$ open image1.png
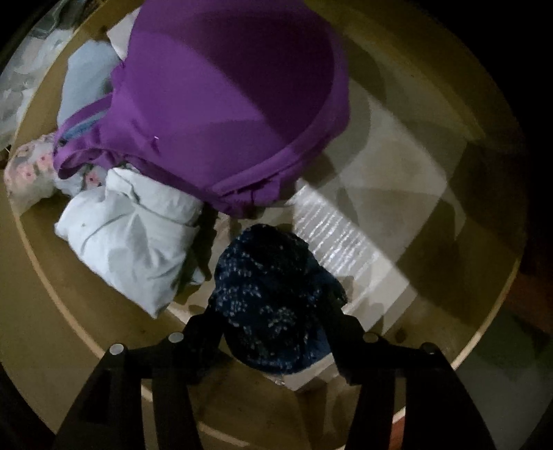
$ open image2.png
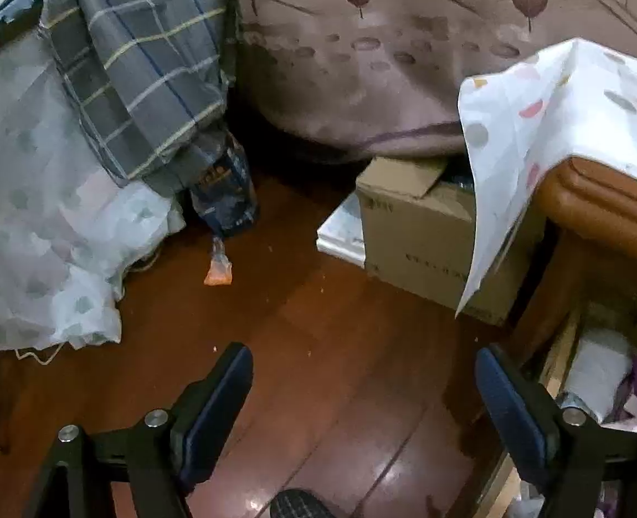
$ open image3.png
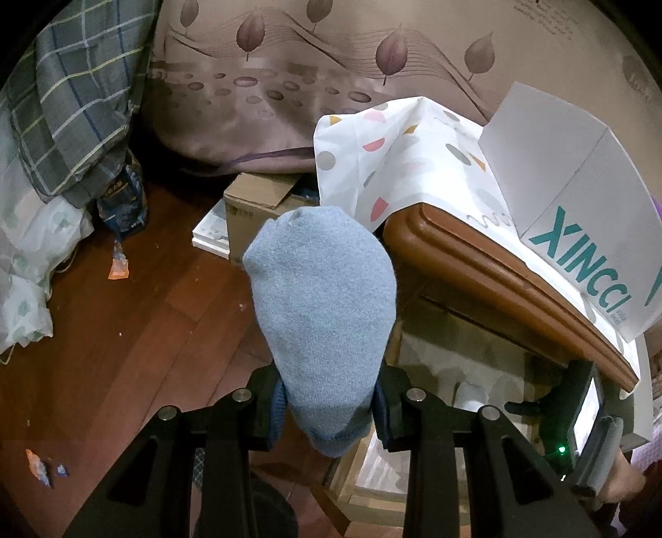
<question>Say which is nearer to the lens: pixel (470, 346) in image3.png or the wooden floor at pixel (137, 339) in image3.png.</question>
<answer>I'd say pixel (470, 346) in image3.png.</answer>
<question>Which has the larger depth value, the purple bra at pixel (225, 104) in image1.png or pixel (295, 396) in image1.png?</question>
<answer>I'd go with pixel (295, 396) in image1.png.</answer>
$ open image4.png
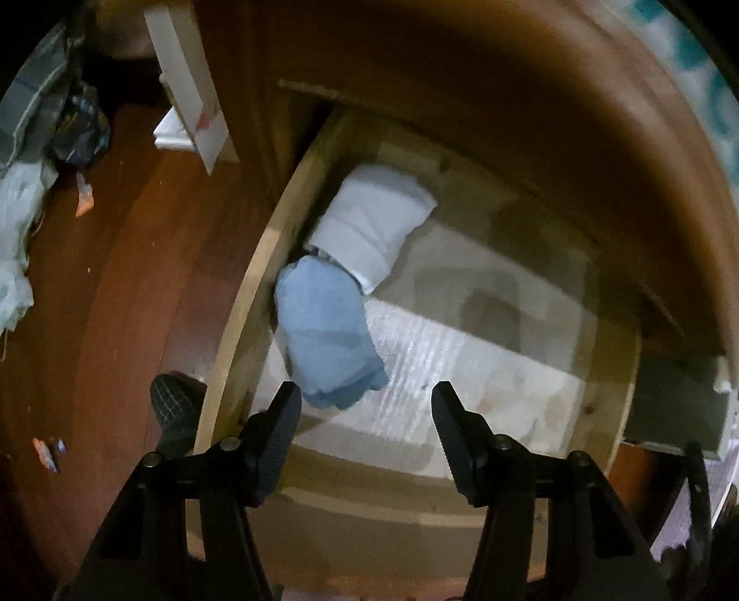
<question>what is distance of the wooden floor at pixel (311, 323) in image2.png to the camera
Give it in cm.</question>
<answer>Around 66.1 cm.</answer>
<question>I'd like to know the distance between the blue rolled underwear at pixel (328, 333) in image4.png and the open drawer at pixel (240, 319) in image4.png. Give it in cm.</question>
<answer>It comes to 5.4 cm.</answer>
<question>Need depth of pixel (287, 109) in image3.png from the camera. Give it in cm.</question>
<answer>Depth: 43.6 cm.</answer>
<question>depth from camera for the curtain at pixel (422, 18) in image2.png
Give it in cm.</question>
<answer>Estimated at 41.7 cm.</answer>
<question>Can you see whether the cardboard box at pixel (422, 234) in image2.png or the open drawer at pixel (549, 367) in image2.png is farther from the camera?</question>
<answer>The cardboard box, it's more distant.</answer>
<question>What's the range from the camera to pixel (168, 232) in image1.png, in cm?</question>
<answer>Its depth is about 9.7 cm.</answer>
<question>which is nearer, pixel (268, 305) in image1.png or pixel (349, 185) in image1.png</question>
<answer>Pixel (268, 305) in image1.png is the nearer one.</answer>
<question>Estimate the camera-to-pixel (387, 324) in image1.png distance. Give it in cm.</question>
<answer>13.9 cm.</answer>
